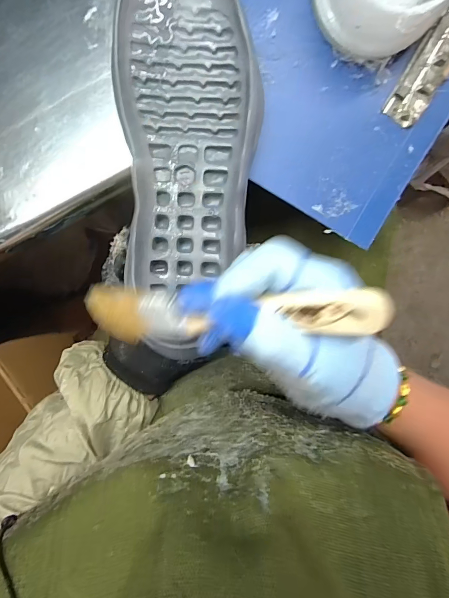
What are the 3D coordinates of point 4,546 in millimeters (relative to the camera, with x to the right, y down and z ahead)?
(-113, 128, 181)

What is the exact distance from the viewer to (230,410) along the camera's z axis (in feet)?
0.843

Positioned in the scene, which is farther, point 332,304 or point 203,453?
point 203,453

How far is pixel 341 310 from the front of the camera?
159 millimetres

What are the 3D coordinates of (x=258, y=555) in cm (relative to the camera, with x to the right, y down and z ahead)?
(1.5, 10.9, 14.9)

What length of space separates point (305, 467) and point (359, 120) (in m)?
0.279

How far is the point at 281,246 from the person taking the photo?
0.550ft

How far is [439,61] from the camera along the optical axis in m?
0.293

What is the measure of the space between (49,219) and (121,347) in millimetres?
134

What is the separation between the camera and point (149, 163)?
27.5cm

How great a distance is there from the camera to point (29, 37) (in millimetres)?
287

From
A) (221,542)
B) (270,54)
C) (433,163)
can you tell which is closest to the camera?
(221,542)

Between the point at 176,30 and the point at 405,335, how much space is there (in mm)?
1091

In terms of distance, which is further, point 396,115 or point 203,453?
point 396,115

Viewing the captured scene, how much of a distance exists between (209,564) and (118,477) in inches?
2.93

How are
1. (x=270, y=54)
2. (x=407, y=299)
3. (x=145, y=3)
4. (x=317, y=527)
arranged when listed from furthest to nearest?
(x=407, y=299), (x=270, y=54), (x=145, y=3), (x=317, y=527)

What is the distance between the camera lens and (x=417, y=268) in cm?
106.6

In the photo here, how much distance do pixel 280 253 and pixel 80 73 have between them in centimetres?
25.3

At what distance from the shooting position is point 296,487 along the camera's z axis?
187mm

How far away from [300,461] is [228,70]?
0.944 feet

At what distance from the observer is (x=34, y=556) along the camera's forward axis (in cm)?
17.4

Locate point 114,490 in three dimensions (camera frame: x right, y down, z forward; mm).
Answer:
(-60, 105, 192)

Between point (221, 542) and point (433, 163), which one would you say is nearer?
point (221, 542)
